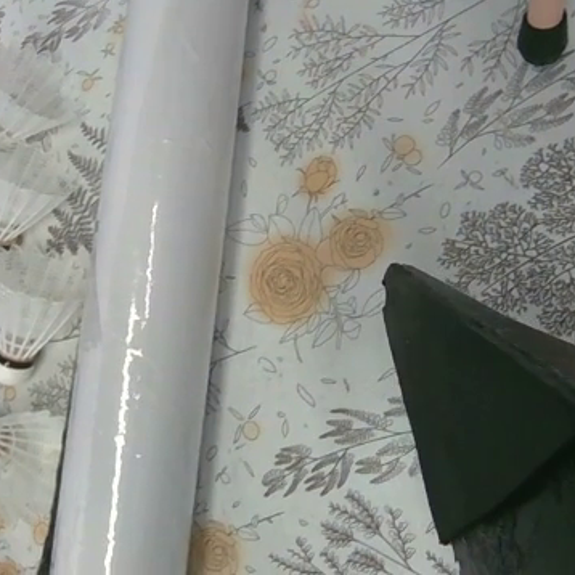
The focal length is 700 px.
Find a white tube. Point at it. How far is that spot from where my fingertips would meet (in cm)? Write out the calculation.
Where the fingertips would meet: pixel (187, 283), depth ~ 14.9 cm
White tube: pixel (135, 431), depth ~ 32.2 cm
Ahead = object depth - fingertip depth = 32.2 - 14.9 = 17.3 cm
Right of the fingertips ~ -2.5 cm
Down from the fingertips ~ 9.0 cm
Distance = sqrt(ahead**2 + right**2 + down**2) = sqrt(17.3**2 + (-2.5)**2 + 9.0**2) = 19.7 cm
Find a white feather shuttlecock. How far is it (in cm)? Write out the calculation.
Pixel: (21, 182)
Edge pixels: (20, 147), (22, 236)
Span in the image = sqrt((22 - 20)**2 + (236 - 147)**2) = 89 px
Physical span ~ 6.0 cm
Distance from the camera = focal length * physical span / span in the image = 700 * 6.0 / 89 = 47.2 cm
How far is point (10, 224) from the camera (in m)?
0.44
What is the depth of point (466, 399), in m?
0.10
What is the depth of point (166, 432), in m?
0.33
